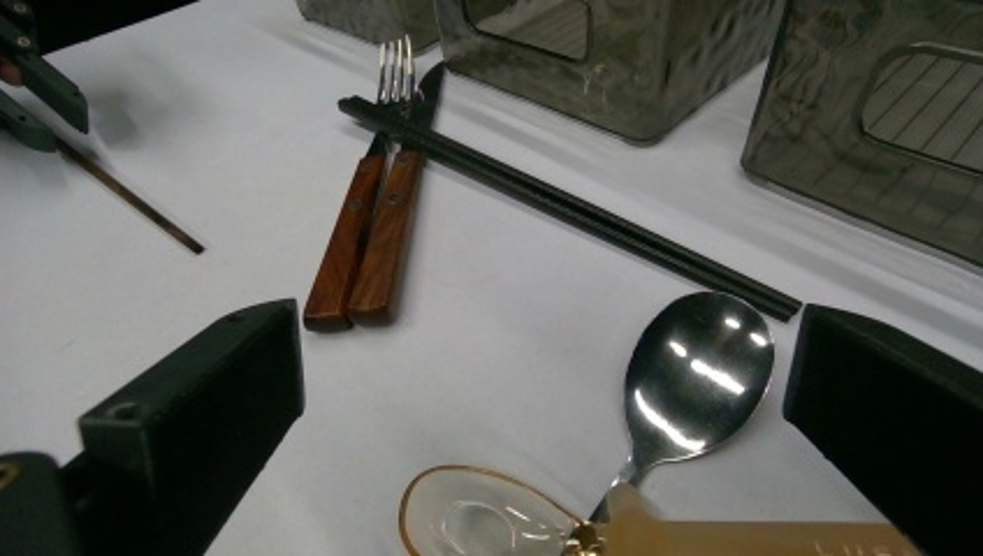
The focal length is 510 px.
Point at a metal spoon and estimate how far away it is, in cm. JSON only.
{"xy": [698, 376], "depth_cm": 13.9}
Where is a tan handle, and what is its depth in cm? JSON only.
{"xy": [325, 309], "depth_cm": 17.6}
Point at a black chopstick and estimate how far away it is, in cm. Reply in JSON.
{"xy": [455, 156], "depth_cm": 23.2}
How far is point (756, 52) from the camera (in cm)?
25.3
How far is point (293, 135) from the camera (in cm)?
28.4
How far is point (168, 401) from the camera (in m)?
0.053
